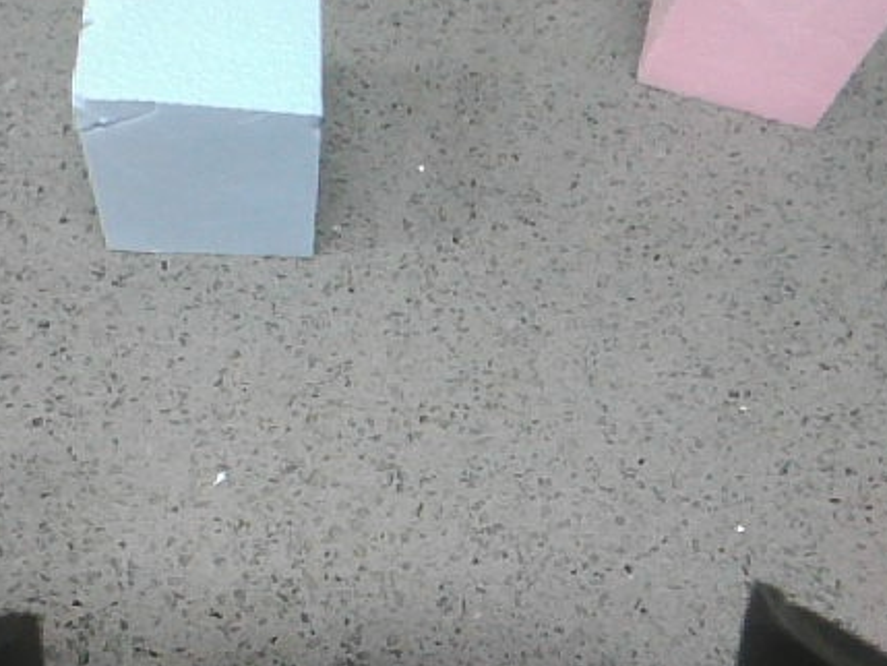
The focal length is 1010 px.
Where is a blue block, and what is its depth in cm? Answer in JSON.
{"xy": [195, 81], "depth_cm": 24.6}
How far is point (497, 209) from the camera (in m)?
0.316
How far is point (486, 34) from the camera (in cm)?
34.8
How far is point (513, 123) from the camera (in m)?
0.332
